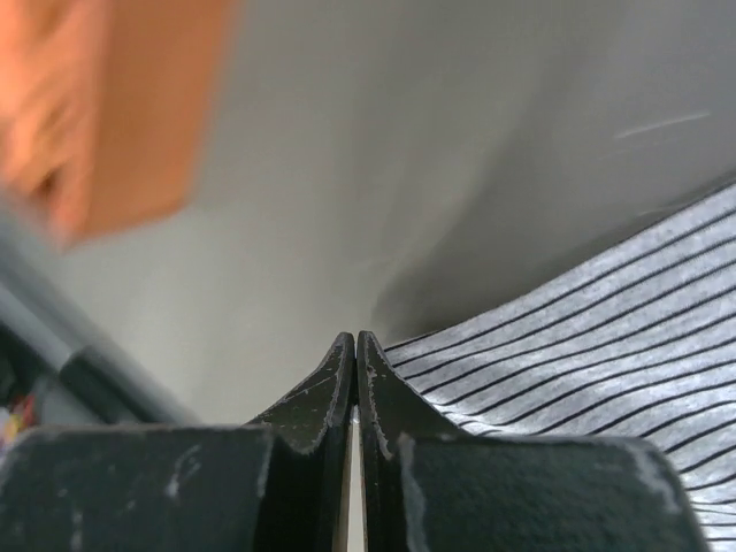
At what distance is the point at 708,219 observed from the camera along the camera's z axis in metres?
0.112

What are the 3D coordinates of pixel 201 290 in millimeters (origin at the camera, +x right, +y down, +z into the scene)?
(-74, 5, 199)

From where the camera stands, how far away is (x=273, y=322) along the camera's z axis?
0.188 metres

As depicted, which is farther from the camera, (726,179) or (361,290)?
(361,290)

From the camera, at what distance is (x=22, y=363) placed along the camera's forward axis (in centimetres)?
28.6

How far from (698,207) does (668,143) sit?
0.018 metres

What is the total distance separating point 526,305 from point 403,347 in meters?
0.047

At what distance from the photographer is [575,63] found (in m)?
0.113

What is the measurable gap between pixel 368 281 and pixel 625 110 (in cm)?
9.1

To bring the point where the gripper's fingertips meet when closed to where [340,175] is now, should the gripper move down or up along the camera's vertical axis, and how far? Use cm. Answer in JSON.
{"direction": "up", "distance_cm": 5.5}

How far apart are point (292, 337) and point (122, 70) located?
0.109 metres

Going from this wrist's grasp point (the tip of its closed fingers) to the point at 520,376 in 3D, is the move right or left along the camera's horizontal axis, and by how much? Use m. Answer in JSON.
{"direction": "right", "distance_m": 0.054}

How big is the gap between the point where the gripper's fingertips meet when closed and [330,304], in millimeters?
27

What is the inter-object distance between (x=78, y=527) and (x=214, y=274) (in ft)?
0.558

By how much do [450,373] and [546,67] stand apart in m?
0.100

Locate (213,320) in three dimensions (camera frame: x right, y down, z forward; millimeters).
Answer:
(-70, 18, 203)

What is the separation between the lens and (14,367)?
28.6cm

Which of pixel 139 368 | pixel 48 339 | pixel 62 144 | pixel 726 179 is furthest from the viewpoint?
pixel 48 339

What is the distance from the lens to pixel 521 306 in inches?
5.52

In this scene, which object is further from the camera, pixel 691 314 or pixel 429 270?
pixel 429 270

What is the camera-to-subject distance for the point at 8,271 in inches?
10.62

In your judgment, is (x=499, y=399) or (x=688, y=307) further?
(x=499, y=399)

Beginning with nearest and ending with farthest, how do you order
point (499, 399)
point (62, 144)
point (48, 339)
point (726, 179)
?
1. point (726, 179)
2. point (62, 144)
3. point (499, 399)
4. point (48, 339)

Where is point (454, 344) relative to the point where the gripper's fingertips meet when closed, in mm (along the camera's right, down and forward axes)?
(33, 2, 5)

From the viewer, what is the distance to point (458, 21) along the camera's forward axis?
0.121 m

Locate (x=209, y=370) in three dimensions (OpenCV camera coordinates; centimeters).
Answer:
(-7.6, 4.4, 21.7)

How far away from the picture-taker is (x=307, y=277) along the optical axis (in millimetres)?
172
